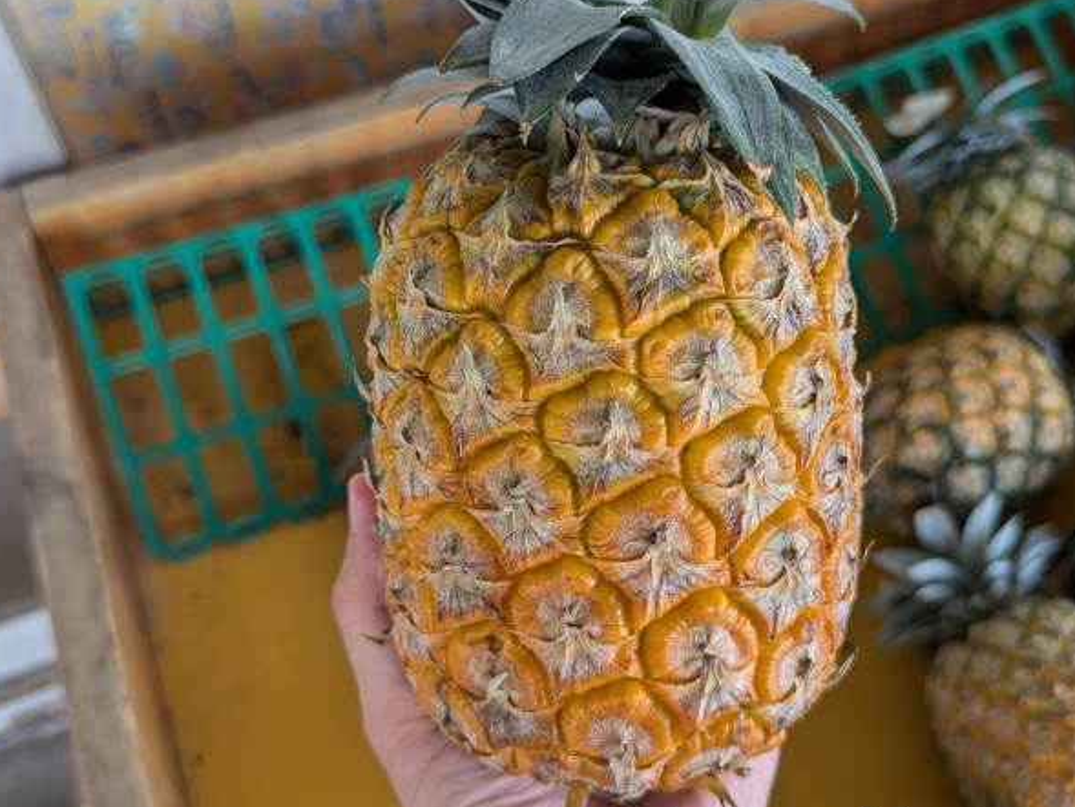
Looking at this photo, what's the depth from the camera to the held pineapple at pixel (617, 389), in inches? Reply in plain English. The z-distance from the camera to the held pineapple at pixel (617, 389) is 12.9 in.
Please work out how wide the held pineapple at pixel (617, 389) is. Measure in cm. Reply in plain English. The physical width of the held pineapple at pixel (617, 389) comes out to 12.1 cm.
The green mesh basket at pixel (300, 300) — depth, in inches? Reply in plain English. Along the camera's viewing axis, the green mesh basket at pixel (300, 300) is 22.1 in out.
